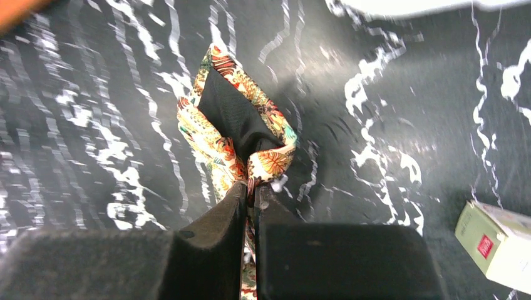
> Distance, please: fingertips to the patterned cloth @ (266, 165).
Looks like 0.026 metres.
